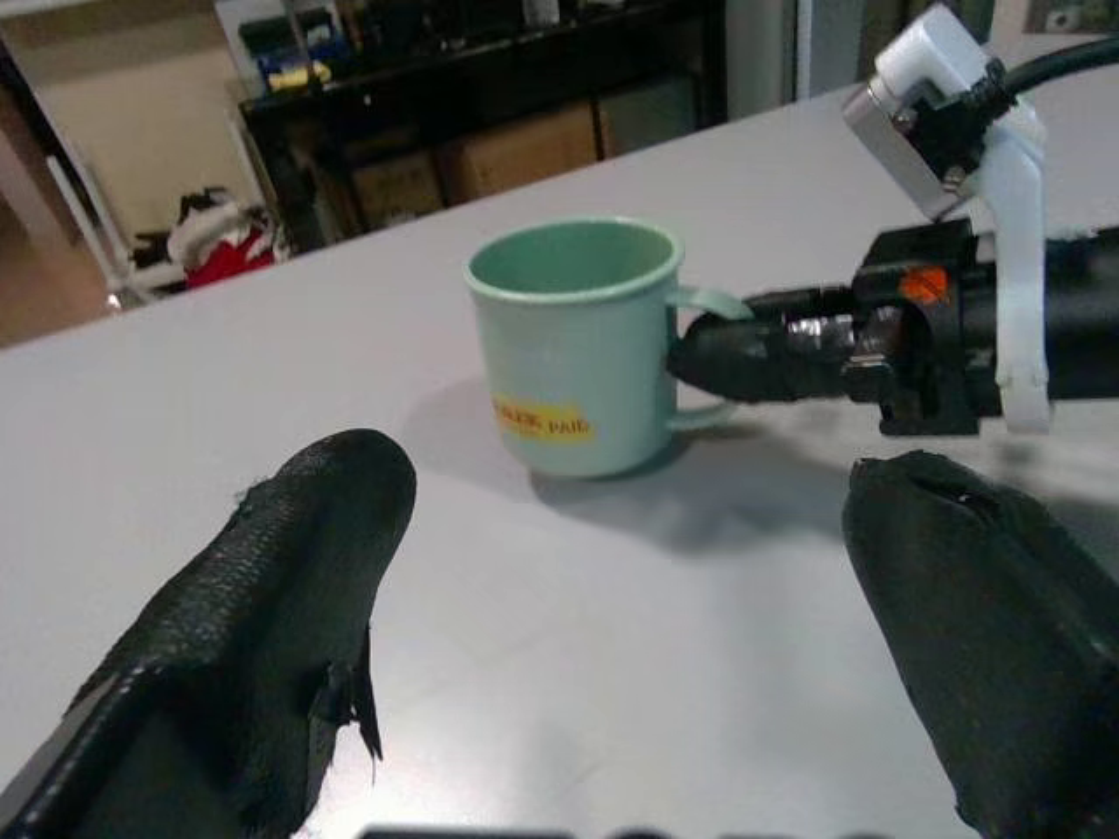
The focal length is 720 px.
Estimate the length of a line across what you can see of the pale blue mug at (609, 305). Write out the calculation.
True size: about 11.0 cm
Endpoints: (592, 219), (642, 462)
Size in pixels = sqrt((642 - 592)^2 + (462 - 219)^2) = 248 px
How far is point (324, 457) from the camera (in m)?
0.082
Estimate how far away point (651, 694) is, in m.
0.219
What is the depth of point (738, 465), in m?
0.292
